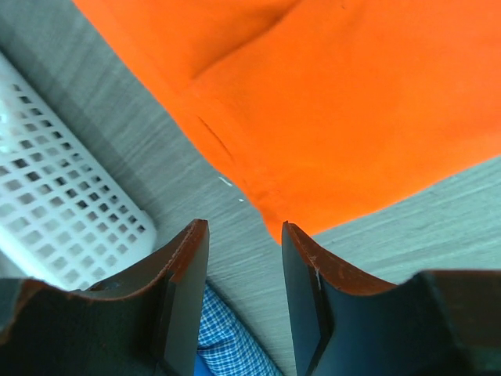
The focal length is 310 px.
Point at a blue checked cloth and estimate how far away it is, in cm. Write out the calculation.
Position in the image: (230, 352)
Endpoints: (204, 360), (244, 329)
Size in the image = √((244 − 204)² + (360 − 329)²) = 51 px
Physical size ≈ 4.4 cm
Depth = focal length × physical size ÷ size in the image = 310 × 4.4 ÷ 51 = 26.7 cm
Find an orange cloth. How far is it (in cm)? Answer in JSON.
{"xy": [334, 107], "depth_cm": 16.5}
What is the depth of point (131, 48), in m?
0.191
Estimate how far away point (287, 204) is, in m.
0.202
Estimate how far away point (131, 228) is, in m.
0.241
